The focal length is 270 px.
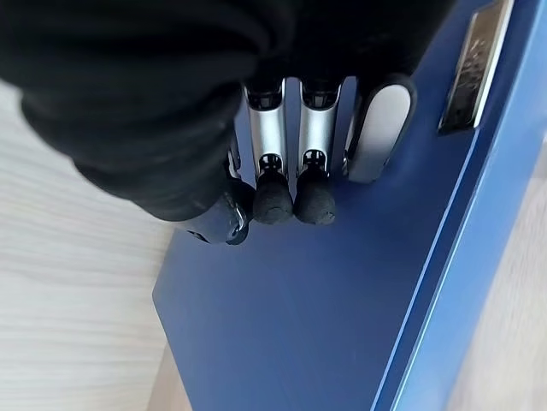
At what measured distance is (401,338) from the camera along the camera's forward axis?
0.275 ft

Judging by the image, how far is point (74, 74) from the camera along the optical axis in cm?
3.9

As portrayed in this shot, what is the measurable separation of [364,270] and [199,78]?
0.080 meters

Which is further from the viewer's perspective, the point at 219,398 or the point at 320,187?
the point at 219,398

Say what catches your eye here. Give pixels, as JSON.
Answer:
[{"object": "blue folder", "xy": [326, 308]}, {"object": "metal label holder", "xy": [473, 69]}]

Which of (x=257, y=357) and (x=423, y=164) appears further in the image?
(x=257, y=357)

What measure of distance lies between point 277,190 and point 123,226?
8.72 inches

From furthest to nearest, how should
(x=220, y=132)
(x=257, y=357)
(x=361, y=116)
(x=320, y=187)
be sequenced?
1. (x=257, y=357)
2. (x=320, y=187)
3. (x=361, y=116)
4. (x=220, y=132)

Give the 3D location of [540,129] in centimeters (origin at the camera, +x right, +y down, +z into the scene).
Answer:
(10.7, -3.4, 10.1)

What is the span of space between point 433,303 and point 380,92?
0.062 m

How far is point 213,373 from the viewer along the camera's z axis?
16.8 centimetres

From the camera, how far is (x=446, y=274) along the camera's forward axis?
7.8 cm

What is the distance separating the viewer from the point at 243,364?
0.145m

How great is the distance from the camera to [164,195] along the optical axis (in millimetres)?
65

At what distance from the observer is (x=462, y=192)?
0.078m

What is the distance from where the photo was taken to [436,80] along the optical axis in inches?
3.49

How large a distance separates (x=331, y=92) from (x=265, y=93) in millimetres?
22

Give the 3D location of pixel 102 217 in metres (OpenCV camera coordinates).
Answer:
(-0.150, -0.001, 0.259)
